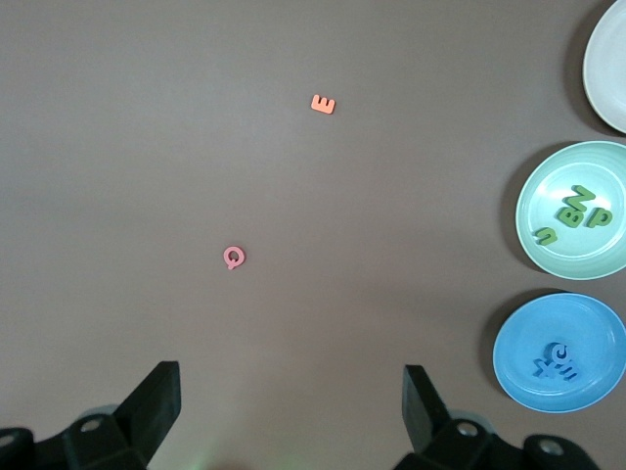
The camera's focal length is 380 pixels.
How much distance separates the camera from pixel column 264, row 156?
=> Somewhere near 57.7 centimeters.
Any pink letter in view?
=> yes
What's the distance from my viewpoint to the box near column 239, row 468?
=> This photo doesn't show any box.
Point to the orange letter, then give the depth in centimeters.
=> column 323, row 104, 55.1 centimeters
